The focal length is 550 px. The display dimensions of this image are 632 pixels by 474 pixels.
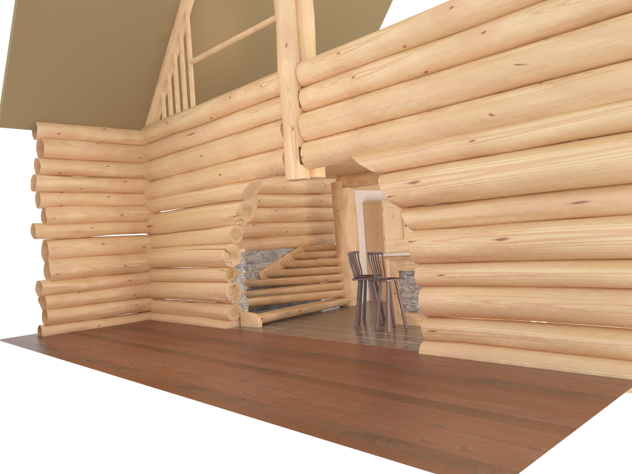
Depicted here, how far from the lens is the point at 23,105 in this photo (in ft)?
35.5

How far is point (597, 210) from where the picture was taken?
576cm

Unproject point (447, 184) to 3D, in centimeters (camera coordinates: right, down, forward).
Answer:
(164, -65, 683)

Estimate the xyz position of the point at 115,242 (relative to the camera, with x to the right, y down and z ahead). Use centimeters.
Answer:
(-447, 13, 1222)

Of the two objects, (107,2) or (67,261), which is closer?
(107,2)

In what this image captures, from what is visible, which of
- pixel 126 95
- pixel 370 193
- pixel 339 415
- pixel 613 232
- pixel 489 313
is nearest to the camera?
pixel 339 415

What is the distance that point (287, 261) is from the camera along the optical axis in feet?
43.0

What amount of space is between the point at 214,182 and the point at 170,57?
331 cm

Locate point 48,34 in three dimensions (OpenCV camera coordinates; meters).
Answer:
(-5.04, -3.81, 10.31)

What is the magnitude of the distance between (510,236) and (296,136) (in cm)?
397

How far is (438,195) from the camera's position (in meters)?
7.00

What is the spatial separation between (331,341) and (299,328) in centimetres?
154

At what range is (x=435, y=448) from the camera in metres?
4.04

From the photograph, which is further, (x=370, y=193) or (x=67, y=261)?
(x=370, y=193)

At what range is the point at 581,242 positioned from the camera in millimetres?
5748

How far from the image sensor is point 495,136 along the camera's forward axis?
21.2ft

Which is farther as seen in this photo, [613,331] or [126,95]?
[126,95]

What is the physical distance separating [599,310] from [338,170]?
6867 mm

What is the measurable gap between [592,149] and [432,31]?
104 inches

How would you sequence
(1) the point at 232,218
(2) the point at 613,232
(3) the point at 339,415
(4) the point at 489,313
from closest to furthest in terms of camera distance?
(3) the point at 339,415 → (2) the point at 613,232 → (4) the point at 489,313 → (1) the point at 232,218

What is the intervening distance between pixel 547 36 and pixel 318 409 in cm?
475

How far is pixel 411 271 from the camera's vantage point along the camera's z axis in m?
9.46

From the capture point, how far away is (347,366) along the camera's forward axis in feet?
22.3
